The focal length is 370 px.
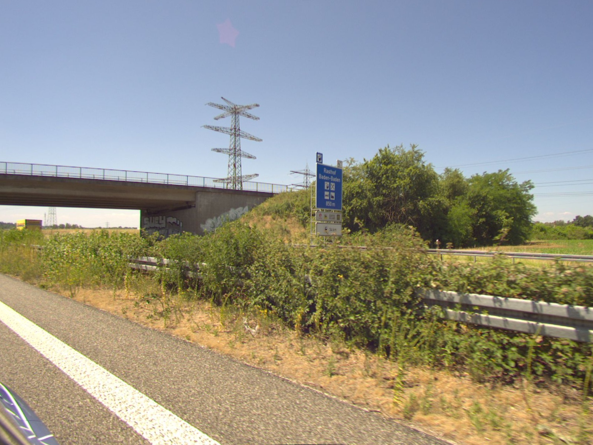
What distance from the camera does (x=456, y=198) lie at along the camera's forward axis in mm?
48639

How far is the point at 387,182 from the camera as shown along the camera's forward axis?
4470 centimetres

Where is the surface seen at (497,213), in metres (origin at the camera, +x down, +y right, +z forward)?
(-1.44, 32.50, 58.57)

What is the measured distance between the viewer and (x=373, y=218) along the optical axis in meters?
46.0

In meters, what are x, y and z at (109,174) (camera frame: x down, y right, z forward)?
(-5.37, -21.30, 42.86)

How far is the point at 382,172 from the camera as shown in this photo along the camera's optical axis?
45.2 meters

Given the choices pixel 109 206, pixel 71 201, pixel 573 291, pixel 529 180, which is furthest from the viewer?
pixel 529 180

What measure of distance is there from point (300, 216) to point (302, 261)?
39.4 metres

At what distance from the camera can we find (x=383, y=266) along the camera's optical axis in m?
4.34

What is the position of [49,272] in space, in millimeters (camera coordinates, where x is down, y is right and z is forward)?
(1309, -6602, 10148)

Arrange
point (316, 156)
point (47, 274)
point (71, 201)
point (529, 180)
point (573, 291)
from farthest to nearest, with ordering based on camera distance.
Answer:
point (529, 180)
point (71, 201)
point (316, 156)
point (47, 274)
point (573, 291)

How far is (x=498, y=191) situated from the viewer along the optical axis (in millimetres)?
62174

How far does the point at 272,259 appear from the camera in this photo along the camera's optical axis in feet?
18.4

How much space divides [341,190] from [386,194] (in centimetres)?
1381

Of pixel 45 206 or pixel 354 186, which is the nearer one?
pixel 354 186

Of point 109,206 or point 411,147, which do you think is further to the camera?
point 109,206

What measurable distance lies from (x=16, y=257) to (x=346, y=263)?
1347 centimetres

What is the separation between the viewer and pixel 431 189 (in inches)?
1958

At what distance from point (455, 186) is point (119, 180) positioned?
151ft

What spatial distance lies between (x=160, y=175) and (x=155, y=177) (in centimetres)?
58

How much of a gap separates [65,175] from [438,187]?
45792 mm

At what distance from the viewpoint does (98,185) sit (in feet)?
139

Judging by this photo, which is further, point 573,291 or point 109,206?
point 109,206
